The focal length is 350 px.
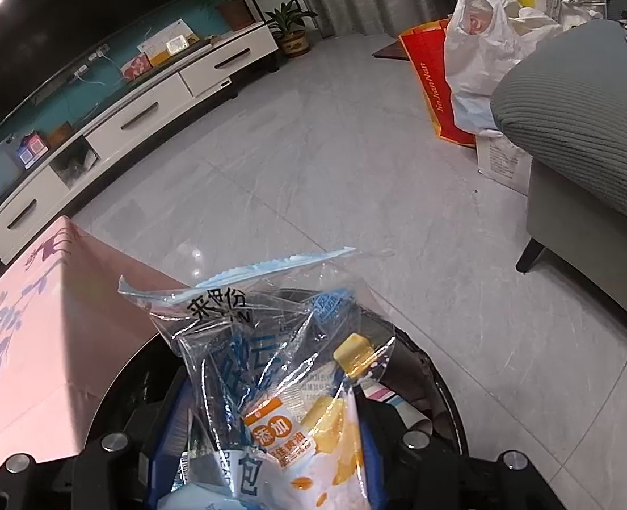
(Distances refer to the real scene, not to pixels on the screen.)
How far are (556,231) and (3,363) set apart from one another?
2.597 ft

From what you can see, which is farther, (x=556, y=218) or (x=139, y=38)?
(x=139, y=38)

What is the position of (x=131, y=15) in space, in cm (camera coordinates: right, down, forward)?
(-96.1, -140.4, 143.5)

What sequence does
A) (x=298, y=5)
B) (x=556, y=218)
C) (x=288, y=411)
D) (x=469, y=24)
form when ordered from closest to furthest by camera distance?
(x=288, y=411) < (x=556, y=218) < (x=469, y=24) < (x=298, y=5)

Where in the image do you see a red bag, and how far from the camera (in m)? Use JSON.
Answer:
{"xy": [426, 81], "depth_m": 0.829}

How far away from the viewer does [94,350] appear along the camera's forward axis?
0.285 m

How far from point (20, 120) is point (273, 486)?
7.202 ft

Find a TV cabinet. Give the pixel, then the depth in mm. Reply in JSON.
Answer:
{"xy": [137, 133], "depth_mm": 1586}

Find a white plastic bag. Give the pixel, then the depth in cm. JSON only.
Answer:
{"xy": [483, 48], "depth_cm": 52.4}

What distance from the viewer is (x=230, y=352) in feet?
0.356

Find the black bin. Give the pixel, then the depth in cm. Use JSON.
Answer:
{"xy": [438, 394], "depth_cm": 13.8}

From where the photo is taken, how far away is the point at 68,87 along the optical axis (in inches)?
56.37

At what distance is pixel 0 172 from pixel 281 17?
1917 mm

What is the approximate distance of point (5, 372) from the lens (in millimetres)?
253

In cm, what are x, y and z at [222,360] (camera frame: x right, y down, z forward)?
(-2.9, 3.4, 10.7)

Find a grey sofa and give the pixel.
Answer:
(614, 144)

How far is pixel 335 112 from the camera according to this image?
50.32 inches

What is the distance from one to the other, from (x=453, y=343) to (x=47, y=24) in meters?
2.253

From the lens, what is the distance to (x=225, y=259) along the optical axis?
2.965 feet

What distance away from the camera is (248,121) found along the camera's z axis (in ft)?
4.889

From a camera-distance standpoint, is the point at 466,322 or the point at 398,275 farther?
the point at 398,275

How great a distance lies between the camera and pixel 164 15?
1.567 metres
